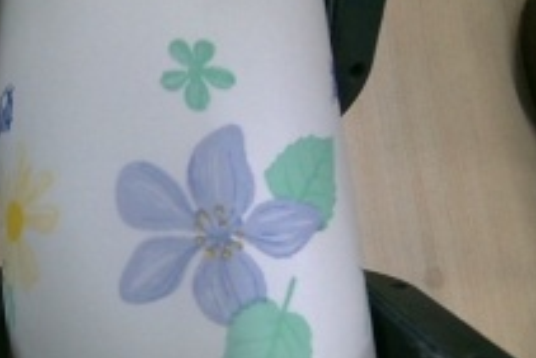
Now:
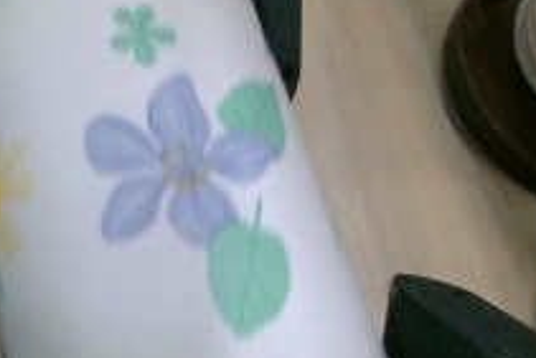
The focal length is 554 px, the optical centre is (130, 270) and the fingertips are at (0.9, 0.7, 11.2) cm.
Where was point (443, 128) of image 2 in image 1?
[509, 104]
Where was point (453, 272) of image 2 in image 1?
[498, 265]
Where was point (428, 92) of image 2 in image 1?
[498, 62]
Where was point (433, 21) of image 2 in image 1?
out of view
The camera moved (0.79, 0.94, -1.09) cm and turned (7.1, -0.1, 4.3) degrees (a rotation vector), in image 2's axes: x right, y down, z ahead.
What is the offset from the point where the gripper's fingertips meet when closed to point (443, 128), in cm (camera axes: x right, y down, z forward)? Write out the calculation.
In image 1: (509, 104)
Lens distortion: small
Corrected for the turn = (509, 104) rotated by (-7.1, 0.1, -4.3) degrees = (488, 150)
Shift in x = 488 - 443 = 45 px
Pixels from centre = 488 - 130 = 358 px
Depth = (focal length · move right - pixels from centre · move ahead) / shift = (554 · 0.79 - 358 · (-1.09)) / 45 = (437.66 - (-390.22)) / 45 = 827.88 / 45 = 18.4 cm
Right of the camera = (x - centre x) · depth / focal length = (443 - 130) · 18.4 / 554 = 10.4 cm
Down from the camera = (y - centre y) · depth / focal length = (128 - 270) · 18.4 / 554 = -4.7 cm
Offset = (right, down, depth) - fingertips = (10.4, -4.7, 18.4) - (0.9, 0.7, 11.2) = (9.5, -5.4, 7.2) cm
Would closing now pinch that exact spot? no
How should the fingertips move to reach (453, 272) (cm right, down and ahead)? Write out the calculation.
In image 1: (498, 265)
Lens distortion: small
Corrected for the turn = (498, 265) rotated by (-7.1, 0.1, -4.3) degrees = (502, 306)
Shift in x = 502 - 453 = 49 px
Pixels from centre = 502 - 130 = 372 px
Depth = (focal length · move right - pixels from centre · move ahead) / shift = (554 · 0.79 - 372 · (-1.09)) / 49 = (437.66 - (-405.48)) / 49 = 843.14 / 49 = 17.2 cm
Right of the camera = (x - centre x) · depth / focal length = (453 - 130) · 17.2 / 554 = 10.0 cm
Down from the camera = (y - centre y) · depth / focal length = (272 - 270) · 17.2 / 554 = 0.1 cm
Offset = (right, down, depth) - fingertips = (10.0, 0.1, 17.2) - (0.9, 0.7, 11.2) = (9.1, -0.6, 6.0) cm
Would closing now pinch that exact spot? no
